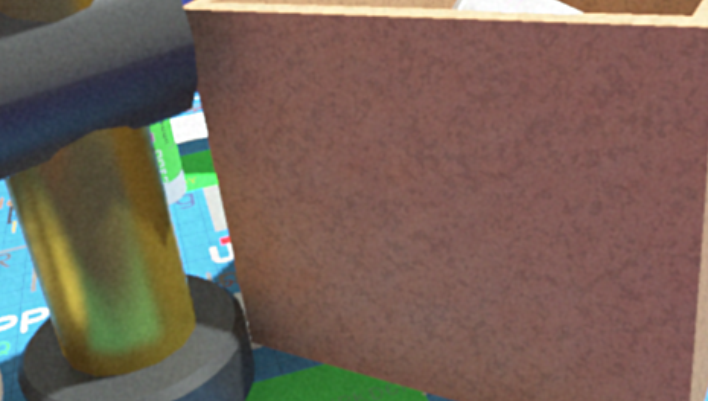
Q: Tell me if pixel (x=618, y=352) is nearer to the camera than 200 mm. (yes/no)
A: no
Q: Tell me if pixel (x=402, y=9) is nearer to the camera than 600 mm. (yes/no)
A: yes
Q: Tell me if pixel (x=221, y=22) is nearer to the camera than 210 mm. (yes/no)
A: no
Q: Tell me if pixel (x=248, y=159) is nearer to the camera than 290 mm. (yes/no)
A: no
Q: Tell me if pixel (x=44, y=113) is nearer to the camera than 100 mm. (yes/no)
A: no
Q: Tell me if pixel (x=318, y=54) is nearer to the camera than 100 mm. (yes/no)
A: no
